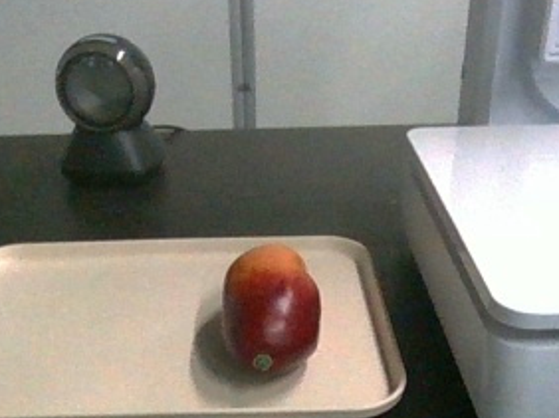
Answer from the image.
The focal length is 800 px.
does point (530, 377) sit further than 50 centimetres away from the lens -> No
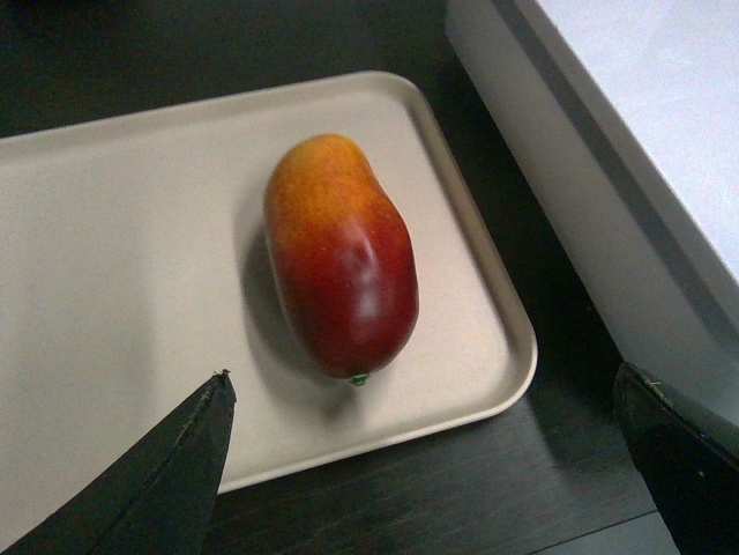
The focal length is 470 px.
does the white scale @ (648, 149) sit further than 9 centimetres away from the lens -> Yes
